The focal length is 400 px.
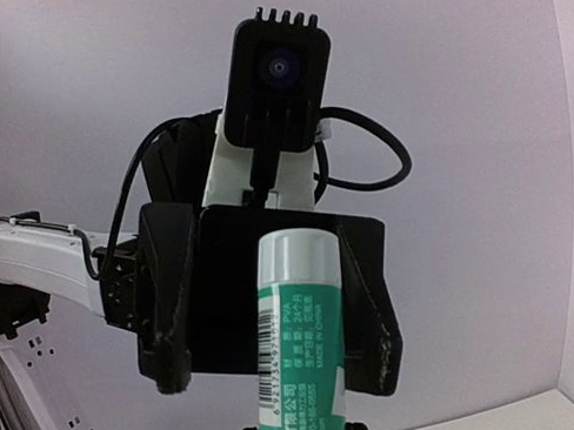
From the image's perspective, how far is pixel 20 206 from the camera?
546mm

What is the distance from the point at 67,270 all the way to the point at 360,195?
403 millimetres

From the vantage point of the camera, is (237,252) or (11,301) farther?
(11,301)

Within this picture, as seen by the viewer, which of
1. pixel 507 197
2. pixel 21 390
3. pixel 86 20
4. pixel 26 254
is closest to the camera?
pixel 26 254

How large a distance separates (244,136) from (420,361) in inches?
22.44

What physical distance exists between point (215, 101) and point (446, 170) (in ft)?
1.146

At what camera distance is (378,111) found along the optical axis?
55.6cm

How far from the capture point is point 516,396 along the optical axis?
0.631 m

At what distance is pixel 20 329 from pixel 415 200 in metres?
0.544

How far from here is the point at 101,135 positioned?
542mm

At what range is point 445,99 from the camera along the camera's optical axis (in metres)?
0.558

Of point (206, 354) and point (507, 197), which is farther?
point (507, 197)

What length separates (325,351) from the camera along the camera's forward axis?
8.2 cm

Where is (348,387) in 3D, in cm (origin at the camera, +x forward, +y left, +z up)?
(10.9, -1.8, -5.0)

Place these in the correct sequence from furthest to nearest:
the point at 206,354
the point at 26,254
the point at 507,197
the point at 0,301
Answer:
the point at 507,197
the point at 0,301
the point at 26,254
the point at 206,354

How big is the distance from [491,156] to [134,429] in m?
0.751

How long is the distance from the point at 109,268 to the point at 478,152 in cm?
53.4

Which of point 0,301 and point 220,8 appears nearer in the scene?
point 0,301

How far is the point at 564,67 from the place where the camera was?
22.02 inches

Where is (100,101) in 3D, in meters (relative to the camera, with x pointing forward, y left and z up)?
(0.536, 0.272, 0.168)

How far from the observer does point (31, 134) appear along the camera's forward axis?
535 millimetres

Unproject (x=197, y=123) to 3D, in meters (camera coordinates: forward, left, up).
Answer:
(0.232, 0.053, 0.054)

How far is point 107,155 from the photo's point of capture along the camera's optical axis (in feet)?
1.792
